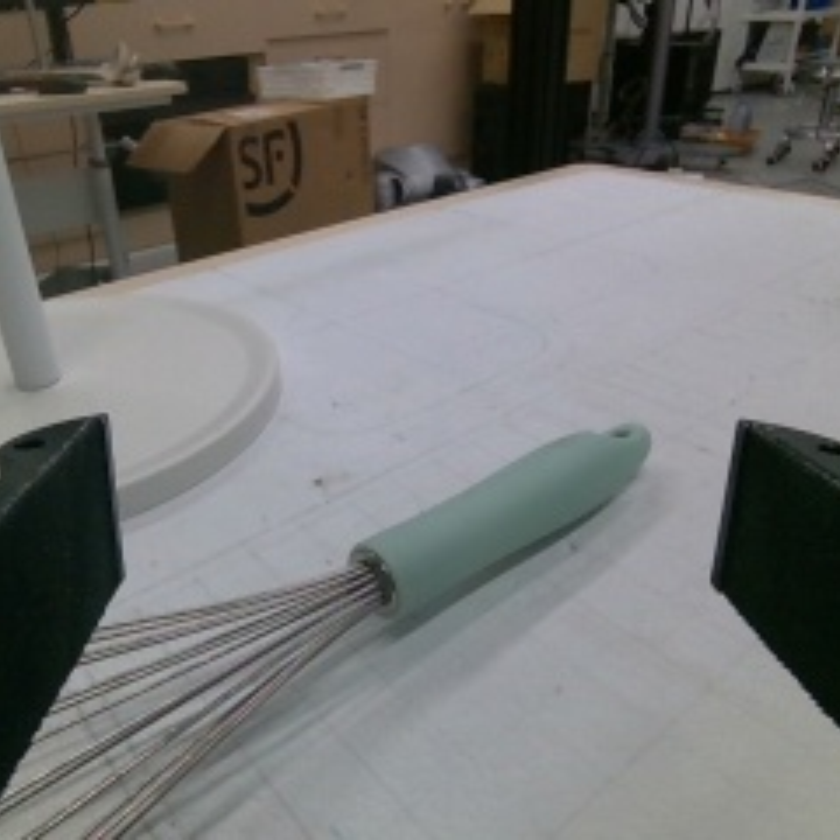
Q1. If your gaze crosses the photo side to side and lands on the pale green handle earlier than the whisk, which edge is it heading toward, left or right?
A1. Left.

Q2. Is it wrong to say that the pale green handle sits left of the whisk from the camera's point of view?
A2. Yes.

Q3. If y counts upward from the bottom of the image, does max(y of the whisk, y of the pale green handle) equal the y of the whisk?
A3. No.

